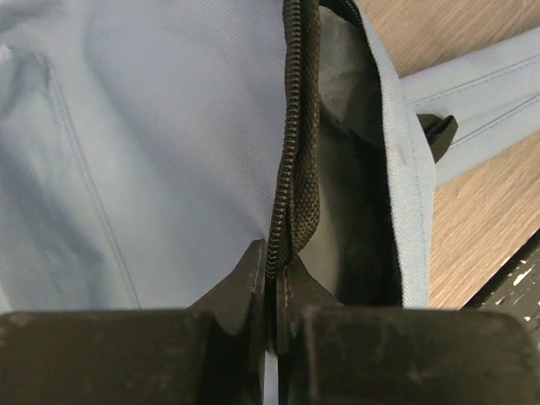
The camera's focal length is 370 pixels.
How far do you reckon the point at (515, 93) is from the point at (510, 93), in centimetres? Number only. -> 0.5
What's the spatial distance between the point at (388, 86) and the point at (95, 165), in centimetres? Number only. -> 15.5
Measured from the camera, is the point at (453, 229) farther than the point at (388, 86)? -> Yes
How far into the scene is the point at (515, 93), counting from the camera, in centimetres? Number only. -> 25.6
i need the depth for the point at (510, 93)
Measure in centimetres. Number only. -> 25.5
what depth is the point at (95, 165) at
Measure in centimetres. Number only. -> 20.5
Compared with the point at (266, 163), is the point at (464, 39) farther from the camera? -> Yes
